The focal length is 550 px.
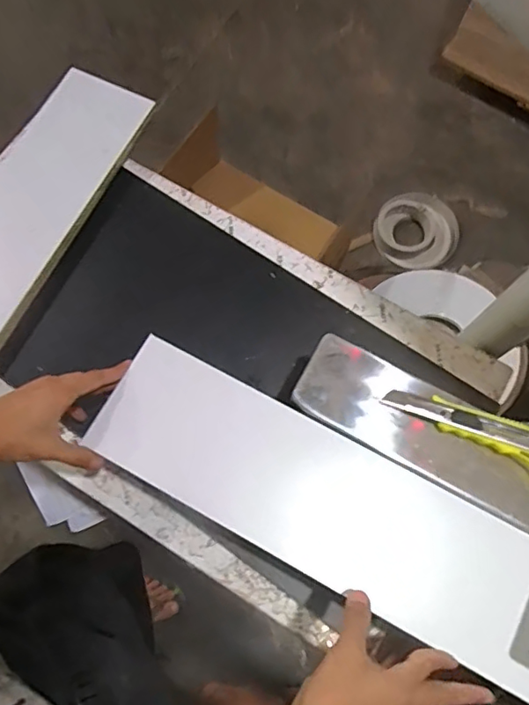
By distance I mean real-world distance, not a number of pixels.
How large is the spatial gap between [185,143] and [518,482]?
1.224 metres

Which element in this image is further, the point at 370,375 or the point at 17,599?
the point at 370,375

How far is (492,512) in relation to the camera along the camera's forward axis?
56.3 cm

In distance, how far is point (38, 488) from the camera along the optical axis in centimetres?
84.0

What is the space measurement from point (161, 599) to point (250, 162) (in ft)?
4.419

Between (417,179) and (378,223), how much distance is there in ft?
0.741

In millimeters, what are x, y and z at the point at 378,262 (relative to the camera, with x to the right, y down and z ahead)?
(343, -271, 1687)

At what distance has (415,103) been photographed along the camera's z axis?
1868 millimetres

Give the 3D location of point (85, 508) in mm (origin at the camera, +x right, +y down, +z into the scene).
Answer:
(-275, 239, 837)

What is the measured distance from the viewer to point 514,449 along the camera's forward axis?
0.554 m

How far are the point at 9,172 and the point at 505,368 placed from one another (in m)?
0.713

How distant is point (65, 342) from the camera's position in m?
0.668

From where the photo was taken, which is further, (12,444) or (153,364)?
(153,364)

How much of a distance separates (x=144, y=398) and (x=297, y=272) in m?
0.280

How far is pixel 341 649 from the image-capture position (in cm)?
46.3

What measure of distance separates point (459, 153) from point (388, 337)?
1396 millimetres

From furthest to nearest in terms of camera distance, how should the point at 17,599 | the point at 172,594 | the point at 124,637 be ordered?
the point at 172,594 → the point at 124,637 → the point at 17,599

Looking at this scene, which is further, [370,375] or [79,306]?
[79,306]

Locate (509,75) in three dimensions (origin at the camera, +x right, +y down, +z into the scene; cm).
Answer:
(72.0, -81.8, 167.6)

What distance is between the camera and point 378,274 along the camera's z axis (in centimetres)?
158.5

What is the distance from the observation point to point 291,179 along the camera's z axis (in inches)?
72.88

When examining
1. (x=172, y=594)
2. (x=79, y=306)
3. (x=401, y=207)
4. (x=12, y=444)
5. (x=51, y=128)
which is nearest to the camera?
(x=12, y=444)

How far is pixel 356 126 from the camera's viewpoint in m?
1.895
